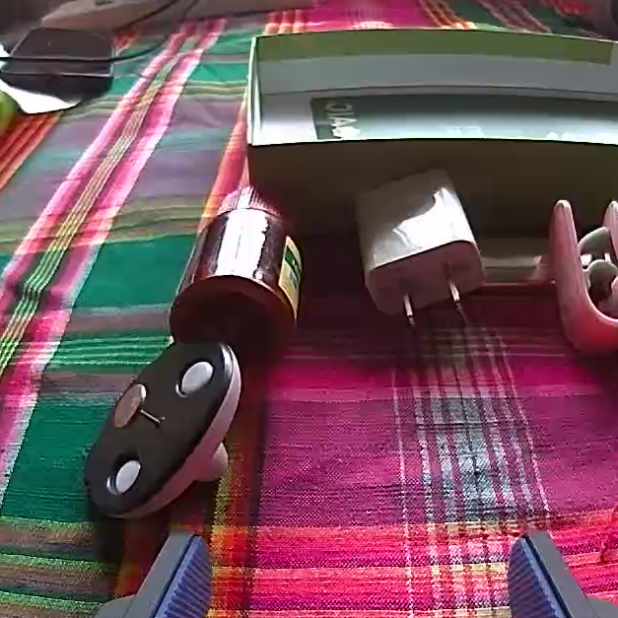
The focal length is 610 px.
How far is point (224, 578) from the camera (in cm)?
12.2
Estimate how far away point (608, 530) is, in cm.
12.8
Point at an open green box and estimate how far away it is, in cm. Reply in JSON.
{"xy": [518, 177], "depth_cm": 19.1}
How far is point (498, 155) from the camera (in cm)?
18.4
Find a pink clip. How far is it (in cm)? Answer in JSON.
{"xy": [597, 281], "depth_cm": 16.3}
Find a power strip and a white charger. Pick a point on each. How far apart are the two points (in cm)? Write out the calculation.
Power strip: pixel (183, 0), depth ≈ 43.3 cm
White charger: pixel (425, 246), depth ≈ 16.1 cm
Offset in the image plane ≈ 34.3 cm
Depth offset = 43.3 − 16.1 = 27.2 cm
Distance = √(offset in the image plane² + depth offset²) = √(34.3² + 27.2²) = 43.8 cm
